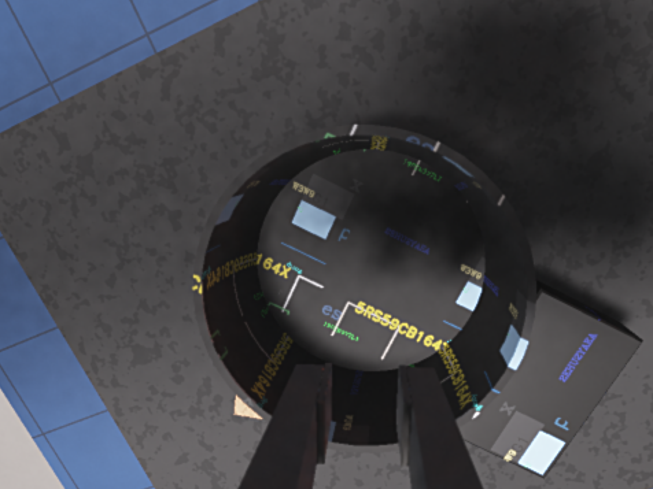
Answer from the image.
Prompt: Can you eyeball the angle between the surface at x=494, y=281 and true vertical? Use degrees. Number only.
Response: 9

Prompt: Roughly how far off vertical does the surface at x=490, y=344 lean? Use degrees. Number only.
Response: 4

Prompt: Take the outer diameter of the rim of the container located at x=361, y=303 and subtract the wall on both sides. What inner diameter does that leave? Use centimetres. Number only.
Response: 9.6

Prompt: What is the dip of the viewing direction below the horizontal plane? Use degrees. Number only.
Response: 76

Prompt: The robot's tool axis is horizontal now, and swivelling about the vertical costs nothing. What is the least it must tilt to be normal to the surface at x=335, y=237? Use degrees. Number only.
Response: 90

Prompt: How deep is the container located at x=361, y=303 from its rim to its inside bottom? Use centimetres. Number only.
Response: 4.5

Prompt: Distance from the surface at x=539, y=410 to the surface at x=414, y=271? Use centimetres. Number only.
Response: 6.8

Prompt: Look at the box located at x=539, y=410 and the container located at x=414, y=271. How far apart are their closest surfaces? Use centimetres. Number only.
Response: 0.6

